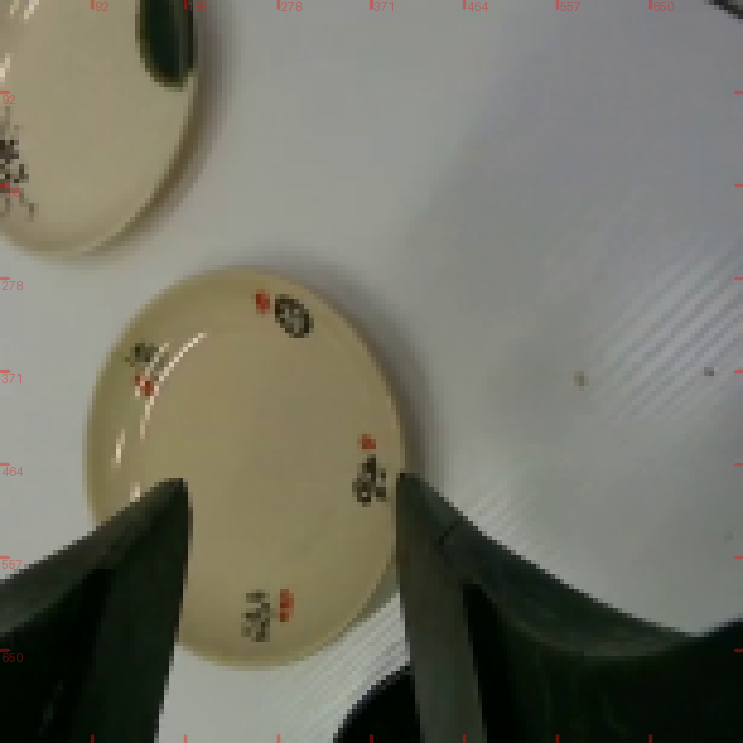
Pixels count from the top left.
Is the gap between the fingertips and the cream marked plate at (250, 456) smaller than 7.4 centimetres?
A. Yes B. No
B

